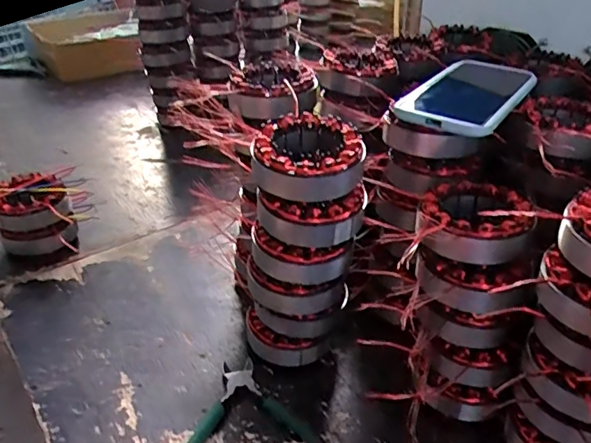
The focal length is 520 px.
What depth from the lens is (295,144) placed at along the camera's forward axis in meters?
0.433

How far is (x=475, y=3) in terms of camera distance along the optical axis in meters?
0.695

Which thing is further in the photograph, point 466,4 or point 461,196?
point 466,4

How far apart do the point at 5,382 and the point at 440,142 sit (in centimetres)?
118.0

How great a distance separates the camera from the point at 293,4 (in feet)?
4.329

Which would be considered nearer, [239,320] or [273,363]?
[273,363]

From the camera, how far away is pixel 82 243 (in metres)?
0.703

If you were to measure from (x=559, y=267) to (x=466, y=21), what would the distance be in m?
0.472

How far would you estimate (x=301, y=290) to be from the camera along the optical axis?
1.425 feet

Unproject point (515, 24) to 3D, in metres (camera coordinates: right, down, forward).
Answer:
(0.283, -0.254, 0.667)

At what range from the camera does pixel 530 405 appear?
39.9 centimetres

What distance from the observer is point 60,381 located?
48.3 cm

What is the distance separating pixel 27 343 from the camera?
0.529m

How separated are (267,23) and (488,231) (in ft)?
2.407

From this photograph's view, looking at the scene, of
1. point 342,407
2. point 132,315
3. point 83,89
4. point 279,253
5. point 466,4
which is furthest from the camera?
point 83,89

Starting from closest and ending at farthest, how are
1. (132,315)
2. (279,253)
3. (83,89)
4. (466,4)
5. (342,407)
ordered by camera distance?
(279,253) → (342,407) → (132,315) → (466,4) → (83,89)

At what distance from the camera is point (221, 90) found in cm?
51.1

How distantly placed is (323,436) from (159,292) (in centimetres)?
25.4

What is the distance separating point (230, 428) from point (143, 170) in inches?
20.93

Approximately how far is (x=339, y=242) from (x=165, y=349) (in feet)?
0.750

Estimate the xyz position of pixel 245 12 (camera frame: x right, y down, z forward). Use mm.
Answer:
(-89, -374, 928)

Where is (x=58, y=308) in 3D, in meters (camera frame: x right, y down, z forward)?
(-0.263, 0.097, 0.573)

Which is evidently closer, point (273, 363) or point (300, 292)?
point (300, 292)
